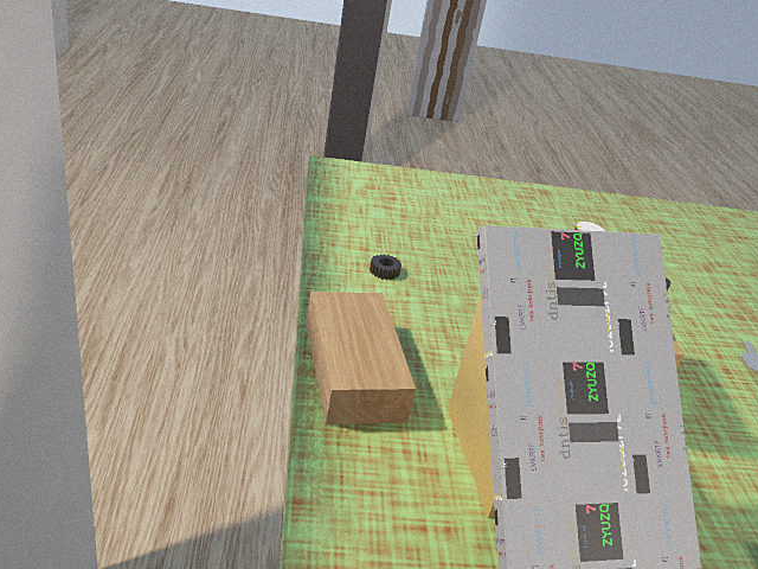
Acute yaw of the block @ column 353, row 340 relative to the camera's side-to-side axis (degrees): 78
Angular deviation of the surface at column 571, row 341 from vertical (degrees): 48
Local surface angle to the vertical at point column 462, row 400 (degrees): 0
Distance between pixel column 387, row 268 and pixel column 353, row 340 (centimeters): 14.4
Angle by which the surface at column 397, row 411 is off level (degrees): 90
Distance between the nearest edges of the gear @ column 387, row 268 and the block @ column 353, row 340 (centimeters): 7.0
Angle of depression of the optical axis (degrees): 33
